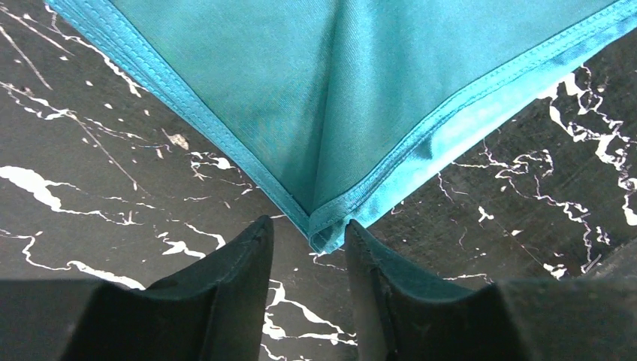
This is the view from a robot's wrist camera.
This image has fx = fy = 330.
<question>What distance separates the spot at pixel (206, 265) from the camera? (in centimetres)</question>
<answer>Roughly 8.8 cm from the viewpoint.</answer>
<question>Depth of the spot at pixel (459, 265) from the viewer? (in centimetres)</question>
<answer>Approximately 22.6 cm.</answer>
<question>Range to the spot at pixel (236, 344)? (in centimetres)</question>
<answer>I'd say 7.8 cm.</answer>
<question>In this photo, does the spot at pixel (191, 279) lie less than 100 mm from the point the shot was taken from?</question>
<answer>yes</answer>
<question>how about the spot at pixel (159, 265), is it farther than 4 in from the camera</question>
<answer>yes</answer>
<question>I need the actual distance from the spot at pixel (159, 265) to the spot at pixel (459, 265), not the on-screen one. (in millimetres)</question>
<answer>Around 193 mm.</answer>
